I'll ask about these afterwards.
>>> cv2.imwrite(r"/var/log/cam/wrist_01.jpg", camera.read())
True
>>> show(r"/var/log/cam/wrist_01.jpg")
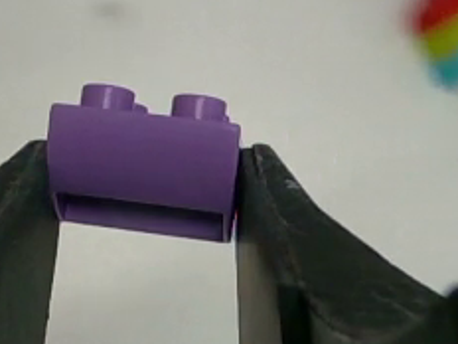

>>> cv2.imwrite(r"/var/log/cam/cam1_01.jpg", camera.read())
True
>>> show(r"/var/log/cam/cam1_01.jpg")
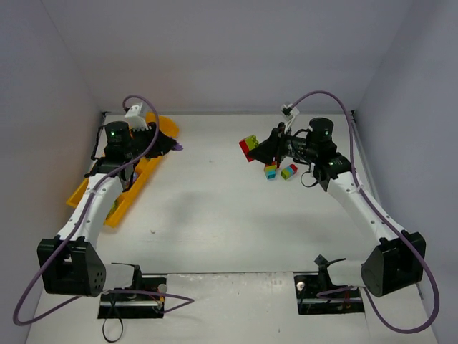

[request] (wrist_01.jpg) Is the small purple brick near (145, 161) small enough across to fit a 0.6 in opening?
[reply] no
